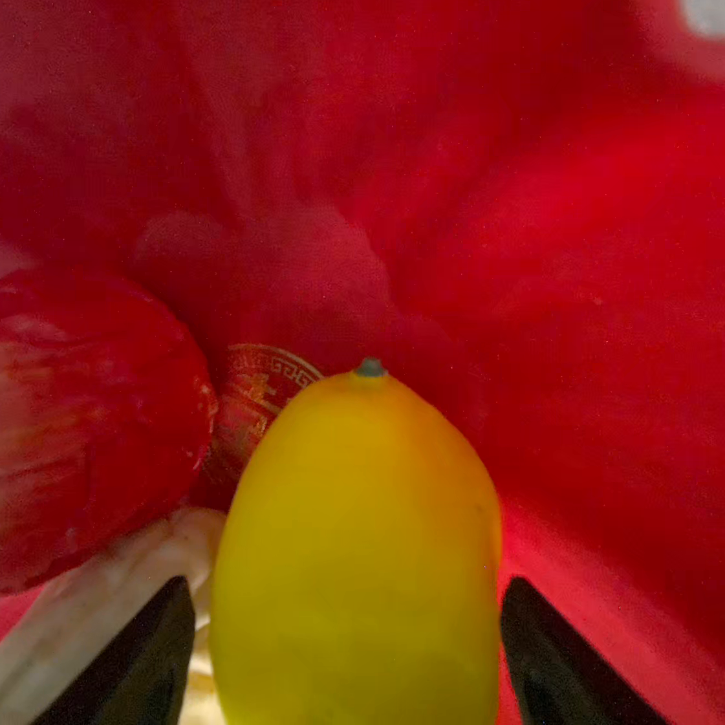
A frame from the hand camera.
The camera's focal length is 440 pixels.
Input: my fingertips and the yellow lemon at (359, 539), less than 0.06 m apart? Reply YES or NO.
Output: YES.
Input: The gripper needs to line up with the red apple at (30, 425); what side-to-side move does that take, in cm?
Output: Left: 5.6 cm.
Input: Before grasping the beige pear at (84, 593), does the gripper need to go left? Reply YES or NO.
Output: YES.
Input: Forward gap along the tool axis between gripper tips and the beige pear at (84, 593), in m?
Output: About 0.005 m.
